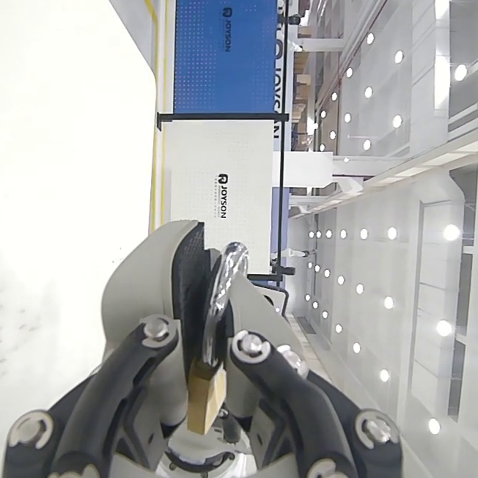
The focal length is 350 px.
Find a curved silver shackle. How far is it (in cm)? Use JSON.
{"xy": [234, 262], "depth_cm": 14.9}
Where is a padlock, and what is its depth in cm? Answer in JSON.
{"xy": [207, 383], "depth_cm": 13.8}
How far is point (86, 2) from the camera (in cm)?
39.3
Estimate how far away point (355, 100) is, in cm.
723.4
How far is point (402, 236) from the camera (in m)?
6.016
